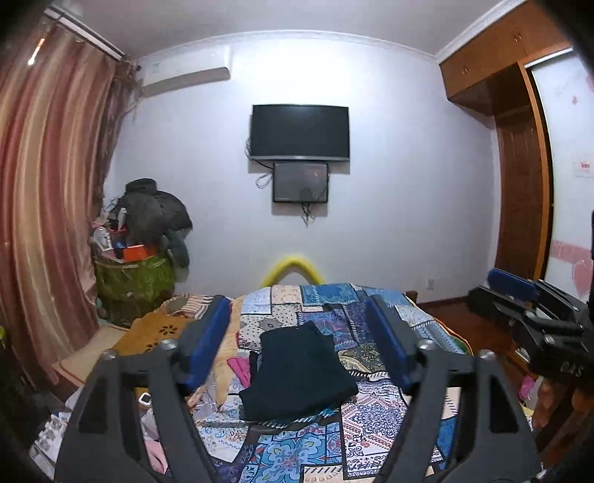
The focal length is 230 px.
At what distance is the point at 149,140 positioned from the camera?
4.819 feet

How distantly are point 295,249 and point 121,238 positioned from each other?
1.342 meters

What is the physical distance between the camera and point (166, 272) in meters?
1.508

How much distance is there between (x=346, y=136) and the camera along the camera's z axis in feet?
4.867

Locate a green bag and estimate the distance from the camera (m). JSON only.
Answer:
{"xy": [134, 279], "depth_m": 1.218}

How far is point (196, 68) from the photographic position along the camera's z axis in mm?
1242

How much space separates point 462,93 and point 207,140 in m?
2.174

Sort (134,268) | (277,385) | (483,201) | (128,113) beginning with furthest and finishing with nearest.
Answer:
(483,201), (128,113), (134,268), (277,385)

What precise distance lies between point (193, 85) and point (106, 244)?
1.409 m

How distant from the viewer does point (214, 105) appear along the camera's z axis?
4.756 feet

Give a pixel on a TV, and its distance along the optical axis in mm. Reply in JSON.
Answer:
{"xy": [300, 132], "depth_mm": 1465}

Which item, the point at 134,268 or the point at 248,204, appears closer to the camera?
the point at 134,268

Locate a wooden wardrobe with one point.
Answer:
[520,185]

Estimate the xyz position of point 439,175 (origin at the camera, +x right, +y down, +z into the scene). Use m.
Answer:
(1.200, -0.540, 1.619)

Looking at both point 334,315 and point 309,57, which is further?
point 309,57

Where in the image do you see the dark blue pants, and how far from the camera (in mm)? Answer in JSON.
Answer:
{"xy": [300, 371], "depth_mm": 480}

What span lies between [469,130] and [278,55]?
1855mm

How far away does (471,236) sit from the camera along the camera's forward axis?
5.702 feet

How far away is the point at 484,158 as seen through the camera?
1.593 metres

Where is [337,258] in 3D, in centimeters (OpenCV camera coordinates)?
(29.9, 14.8, 172.0)

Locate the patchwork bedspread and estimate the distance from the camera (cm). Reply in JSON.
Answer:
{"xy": [371, 412], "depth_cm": 35.7}

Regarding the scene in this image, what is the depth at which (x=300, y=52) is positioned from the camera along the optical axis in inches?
54.40
